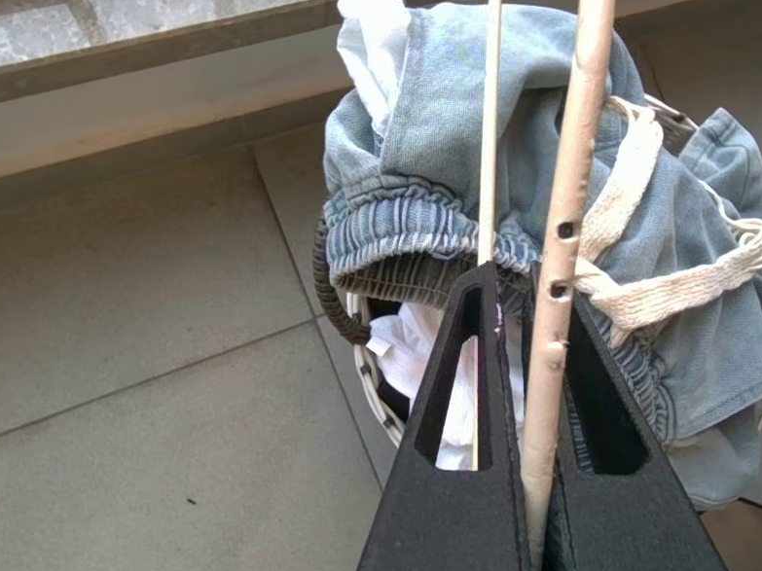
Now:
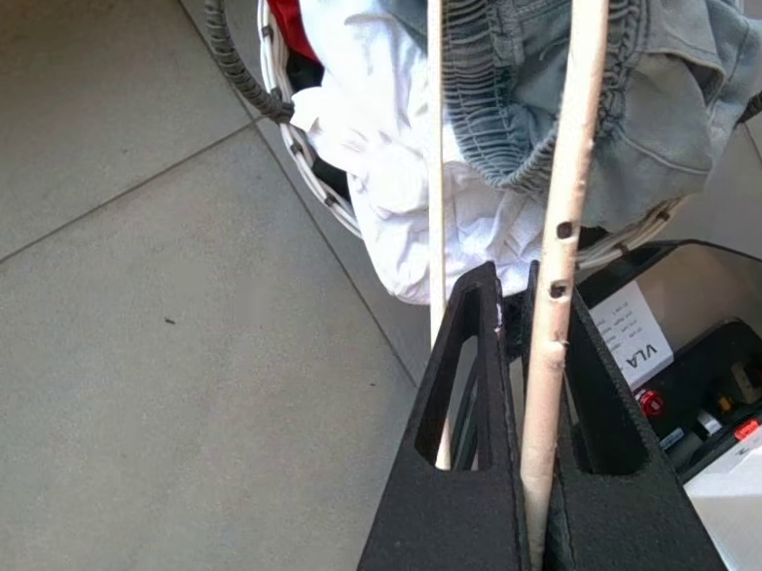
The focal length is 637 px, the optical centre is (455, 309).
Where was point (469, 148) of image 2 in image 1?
hidden
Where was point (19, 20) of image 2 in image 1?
[130, 207]
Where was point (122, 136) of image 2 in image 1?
[191, 316]
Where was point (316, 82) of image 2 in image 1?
[394, 311]
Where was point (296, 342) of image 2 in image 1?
[312, 541]
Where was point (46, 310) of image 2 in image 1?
[73, 473]
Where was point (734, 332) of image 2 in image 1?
out of view
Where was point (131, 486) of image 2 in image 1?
out of view
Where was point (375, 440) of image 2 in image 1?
out of view
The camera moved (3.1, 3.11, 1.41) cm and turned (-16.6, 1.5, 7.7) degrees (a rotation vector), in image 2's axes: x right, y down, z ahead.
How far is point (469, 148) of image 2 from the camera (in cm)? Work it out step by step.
Same point in image 1: hidden, so can't triangulate
Depth ~ 41.5 cm
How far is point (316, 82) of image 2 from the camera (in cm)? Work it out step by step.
Same point in image 1: (394, 311)
Lens distortion: small
With the camera's turn undone = (394, 311) rotated by (16.6, -1.5, -7.7) degrees = (362, 131)
Shift in y = 131 - 82 = 49 px
Pixels from centre = 131 - 309 = -178 px
Depth = (focal length * move down - pixels from centre * move ahead) / shift = (637 * 3.11 - (-178) * 1.41) / 49 = (1981.07 - (-250.98)) / 49 = 2232.05 / 49 = 45.6 cm
